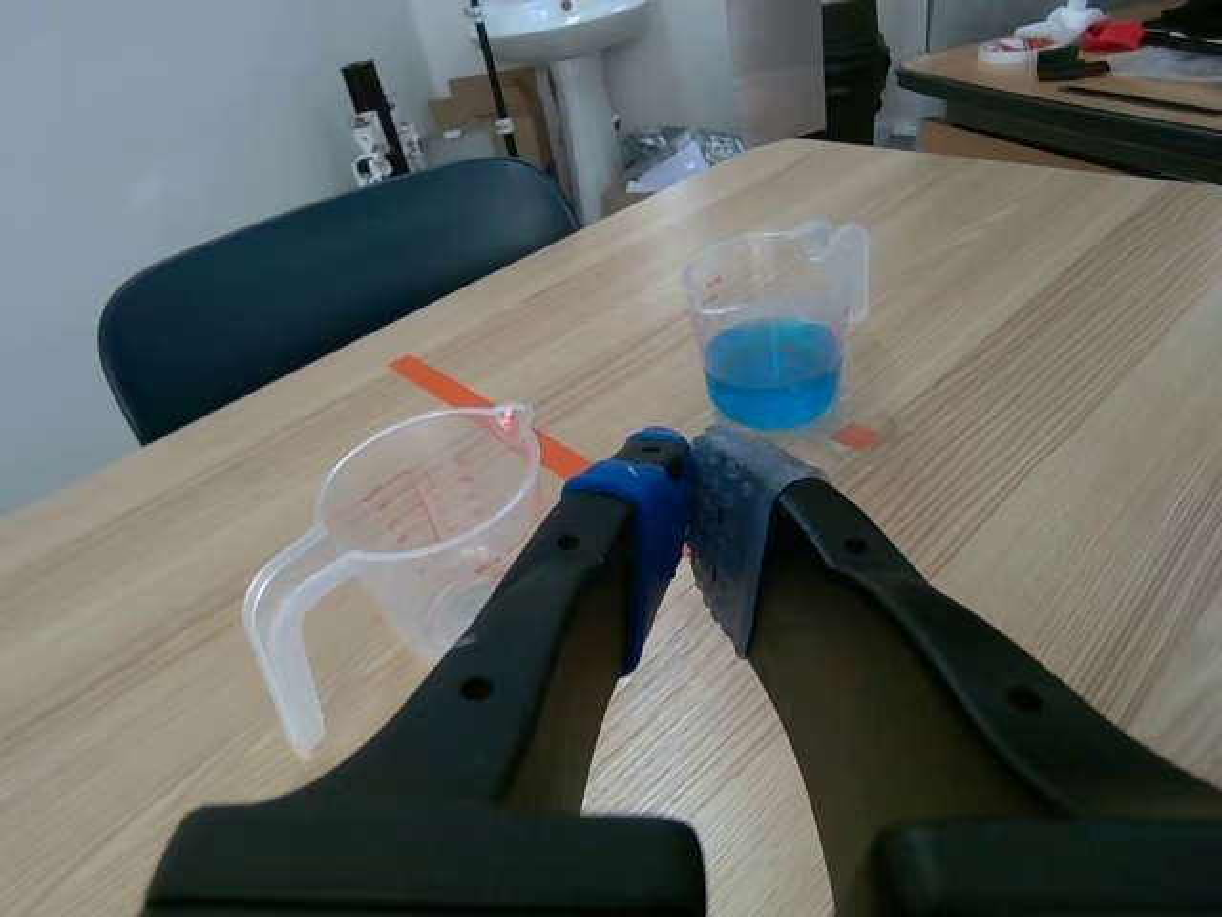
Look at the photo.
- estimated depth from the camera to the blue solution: 0.40 m
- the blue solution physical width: 0.07 m
